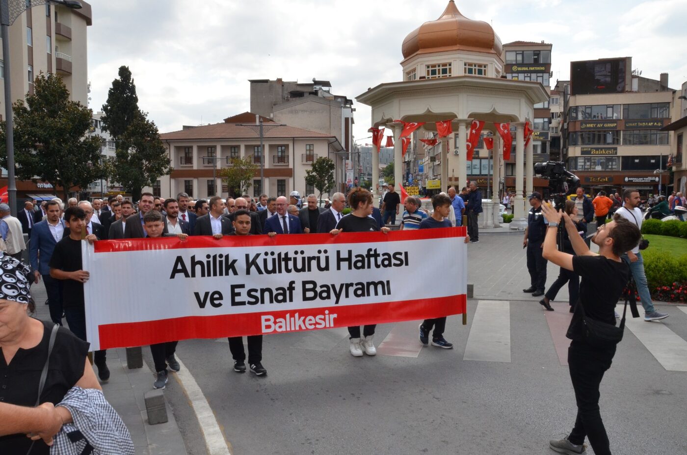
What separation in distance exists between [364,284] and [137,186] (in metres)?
46.3

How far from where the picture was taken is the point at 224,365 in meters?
6.77

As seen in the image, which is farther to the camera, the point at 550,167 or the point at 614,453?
the point at 550,167

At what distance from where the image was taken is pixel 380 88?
26.0 m

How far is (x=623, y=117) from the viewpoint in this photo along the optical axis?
72562 millimetres

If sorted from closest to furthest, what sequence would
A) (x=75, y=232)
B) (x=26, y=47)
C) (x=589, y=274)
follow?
(x=589, y=274), (x=75, y=232), (x=26, y=47)

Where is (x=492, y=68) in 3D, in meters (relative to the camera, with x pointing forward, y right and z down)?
(29.36, 7.63, -8.12)

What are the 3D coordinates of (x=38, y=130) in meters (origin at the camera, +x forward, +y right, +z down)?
(28.23, -14.98, -4.77)

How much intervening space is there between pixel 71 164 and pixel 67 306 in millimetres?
26308

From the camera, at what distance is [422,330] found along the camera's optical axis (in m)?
7.52

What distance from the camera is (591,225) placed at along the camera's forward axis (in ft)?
63.3

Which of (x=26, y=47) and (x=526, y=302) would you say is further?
(x=26, y=47)

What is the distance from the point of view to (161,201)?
13.7 meters

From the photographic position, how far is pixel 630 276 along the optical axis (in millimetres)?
4254

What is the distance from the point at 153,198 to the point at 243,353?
5.34m

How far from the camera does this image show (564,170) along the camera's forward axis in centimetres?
691

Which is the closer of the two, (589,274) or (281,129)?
(589,274)

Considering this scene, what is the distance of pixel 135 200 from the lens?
2088 inches

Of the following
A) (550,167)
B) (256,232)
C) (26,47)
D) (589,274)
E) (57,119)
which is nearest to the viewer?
(589,274)

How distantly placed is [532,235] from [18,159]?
88.2 feet

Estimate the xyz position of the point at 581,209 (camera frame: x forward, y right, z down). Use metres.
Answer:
(18.36, 7.61, -0.56)

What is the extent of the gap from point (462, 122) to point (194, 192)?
167 feet

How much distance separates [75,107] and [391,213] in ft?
60.8
